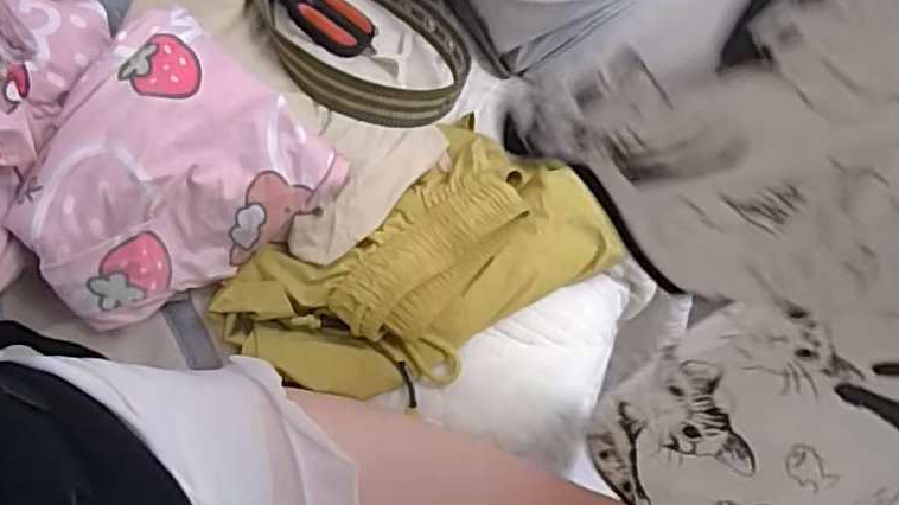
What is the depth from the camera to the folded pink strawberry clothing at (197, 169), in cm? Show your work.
Opposite edges: (46, 283), (264, 80)
Physical span parallel to the image plane ≈ 22.5 cm
Span in the image = √((264 - 46)² + (283 - 80)²) = 298 px
Focal length ≈ 760 px
Depth = focal length × physical span / span in the image = 760 × 22.5 / 298 = 57.4 cm
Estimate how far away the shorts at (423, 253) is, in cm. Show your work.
Opposite edges: (276, 371), (565, 168)
Physical span parallel to the image plane ≈ 28.2 cm
Span in the image = √((565 - 276)² + (371 - 168)²) = 353 px
Depth = focal length × physical span / span in the image = 760 × 28.2 / 353 = 60.7 cm
